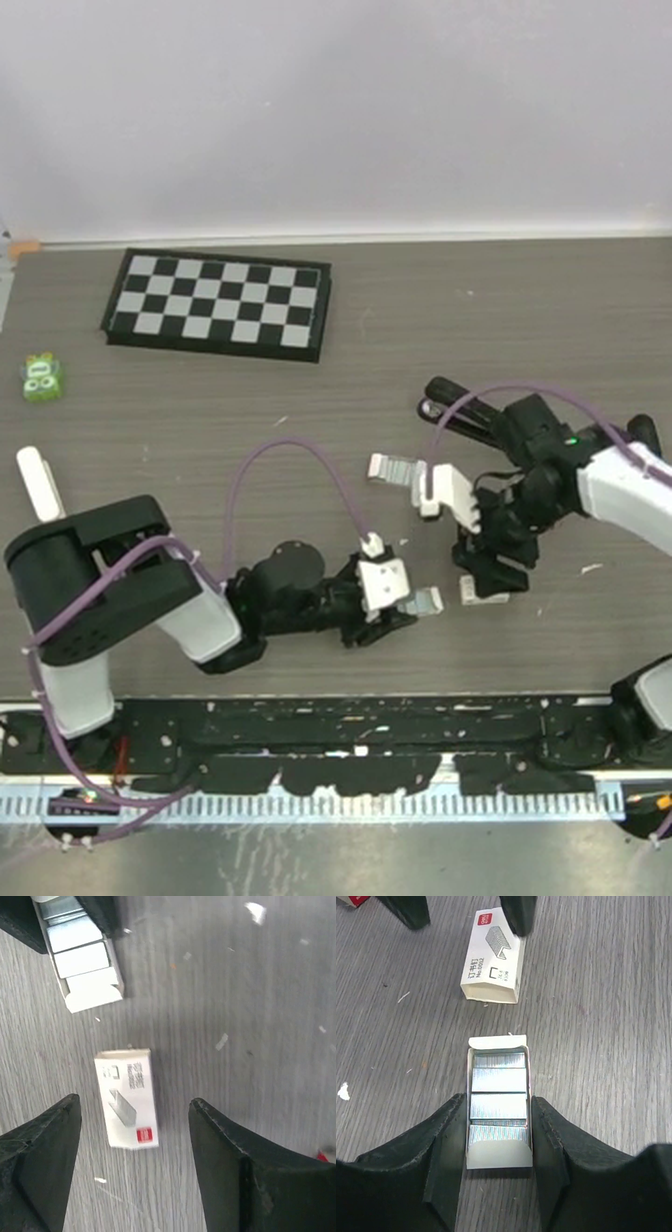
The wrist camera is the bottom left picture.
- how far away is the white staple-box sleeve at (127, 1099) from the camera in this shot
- 0.165 m.
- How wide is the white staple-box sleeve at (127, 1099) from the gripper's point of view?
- 0.029 m.
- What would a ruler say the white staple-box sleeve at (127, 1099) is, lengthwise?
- 0.057 m.
